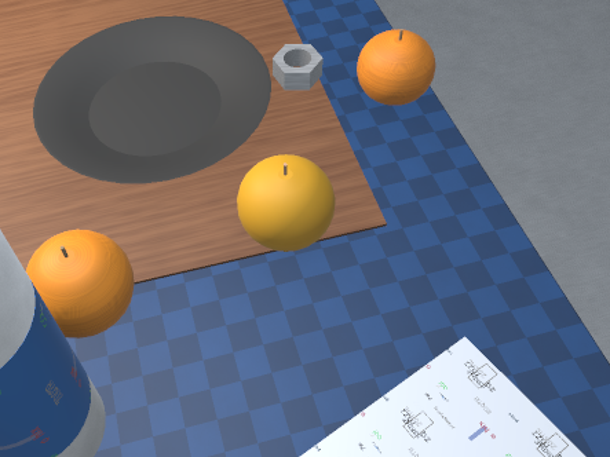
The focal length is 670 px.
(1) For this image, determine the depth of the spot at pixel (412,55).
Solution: 21.5 inches
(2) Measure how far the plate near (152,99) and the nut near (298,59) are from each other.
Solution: 5.4 inches
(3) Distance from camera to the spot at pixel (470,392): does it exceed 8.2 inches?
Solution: Yes
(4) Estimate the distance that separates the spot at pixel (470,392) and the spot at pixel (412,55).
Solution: 10.5 inches
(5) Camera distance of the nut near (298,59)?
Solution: 24.0 inches
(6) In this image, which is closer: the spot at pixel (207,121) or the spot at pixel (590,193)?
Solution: The spot at pixel (207,121)
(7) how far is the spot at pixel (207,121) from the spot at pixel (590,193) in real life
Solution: 47.4 inches
